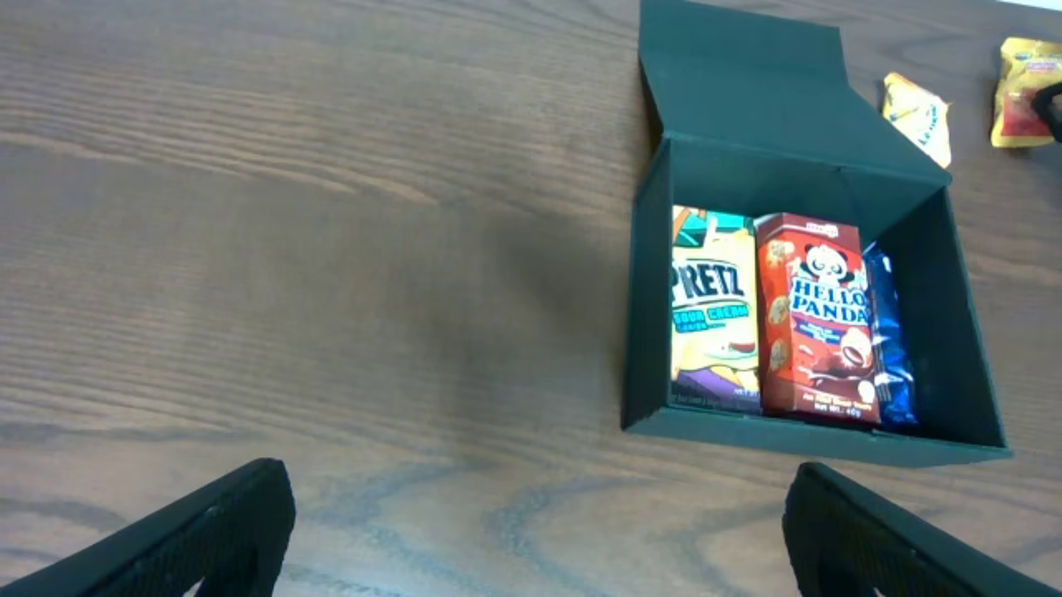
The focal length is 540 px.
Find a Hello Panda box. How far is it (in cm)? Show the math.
Location: (813, 274)
Opposite edges: (763, 321), (869, 317)
Span in the image = sqrt((869 - 763)**2 + (321 - 317)**2) = 106 px
Actual span ~ 6.8 cm
Distance = focal length * actual span / span in the image = 540 * 6.8 / 106 = 34.6 cm
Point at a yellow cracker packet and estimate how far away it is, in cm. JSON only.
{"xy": [1031, 72], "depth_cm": 49.4}
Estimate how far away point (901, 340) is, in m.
0.371
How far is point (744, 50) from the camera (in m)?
0.500
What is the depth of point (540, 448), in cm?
34.4
